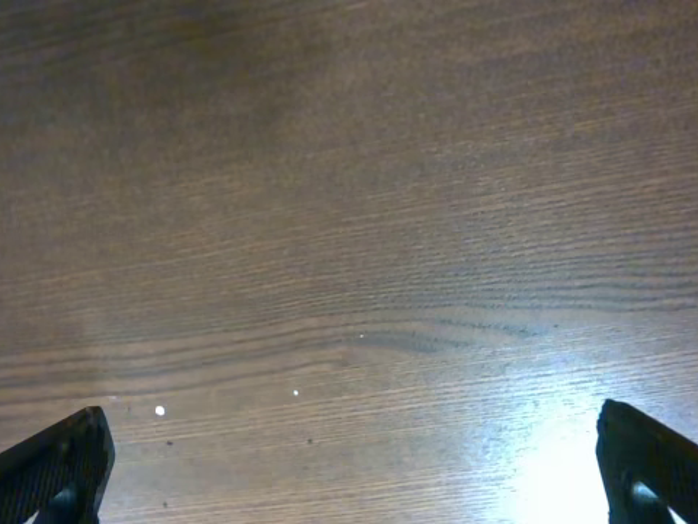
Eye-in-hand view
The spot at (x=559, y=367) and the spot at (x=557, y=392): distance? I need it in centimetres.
1.3 cm.
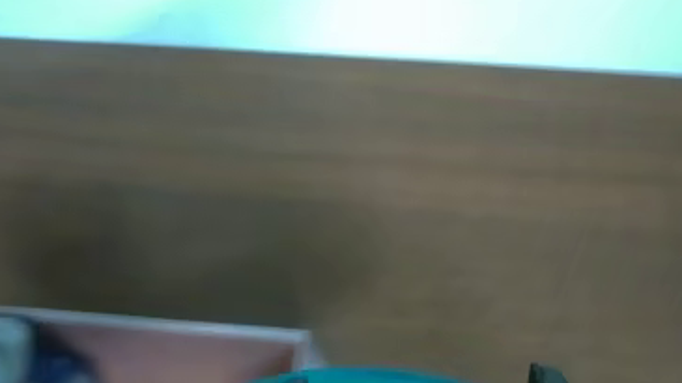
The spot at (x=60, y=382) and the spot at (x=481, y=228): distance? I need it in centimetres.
28.4 cm.
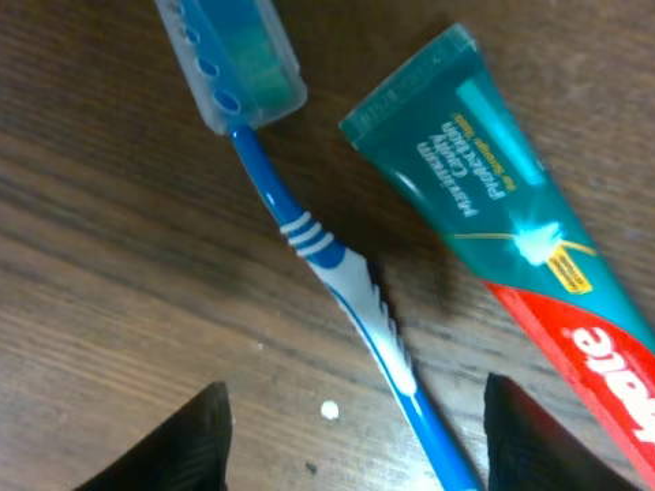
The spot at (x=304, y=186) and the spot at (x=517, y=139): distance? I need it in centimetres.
5.2 cm.
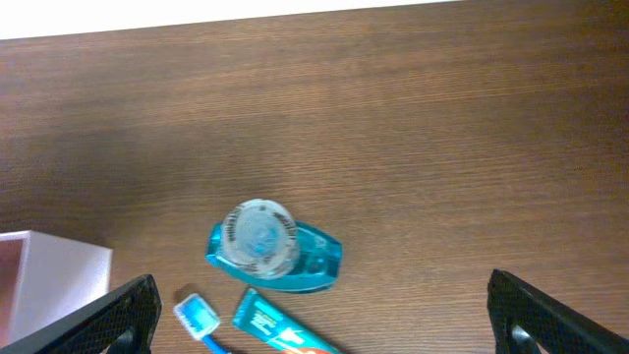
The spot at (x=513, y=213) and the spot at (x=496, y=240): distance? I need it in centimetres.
3.4 cm.
